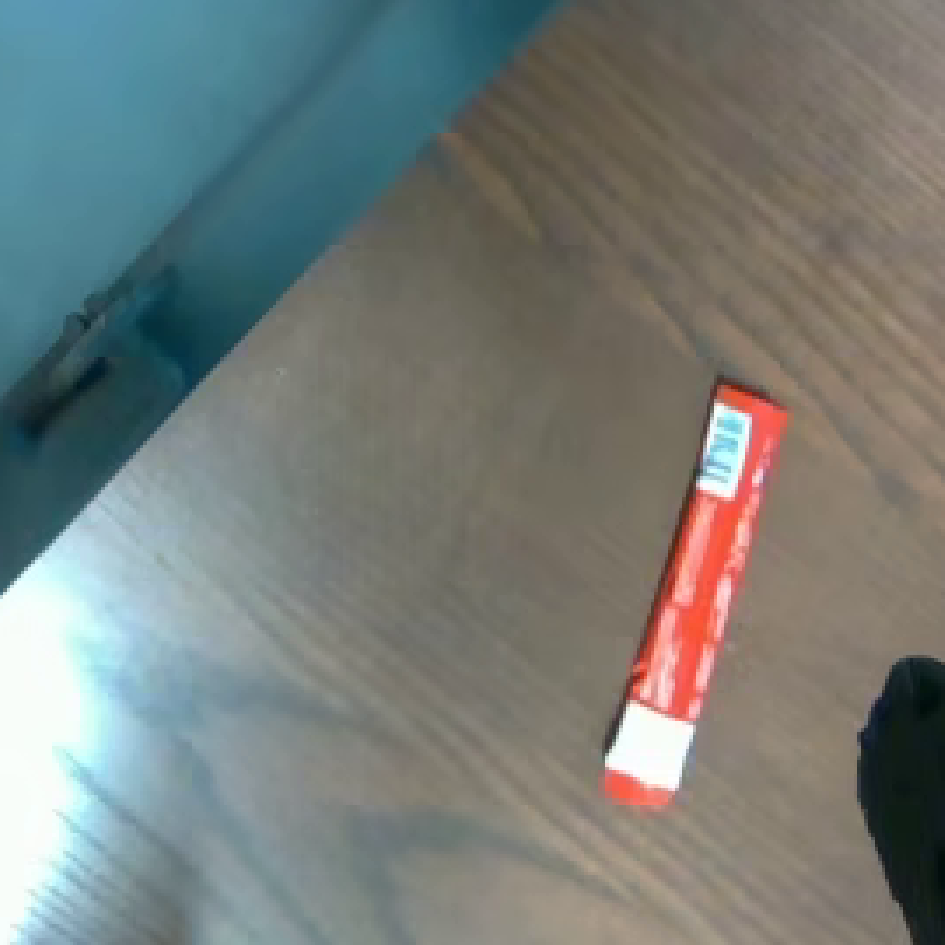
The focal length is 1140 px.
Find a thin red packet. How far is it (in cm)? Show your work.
Pixel: (673, 666)
Edge pixels: (633, 802), (756, 396)
Size in the image = √((756 − 633)² + (802 − 396)²) = 424 px
Real size ≈ 15.9 cm
Depth = focal length × real size / size in the image = 1140 × 15.9 / 424 = 42.8 cm
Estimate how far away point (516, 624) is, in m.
0.423
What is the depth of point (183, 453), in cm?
41.6
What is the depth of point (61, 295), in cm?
41.1
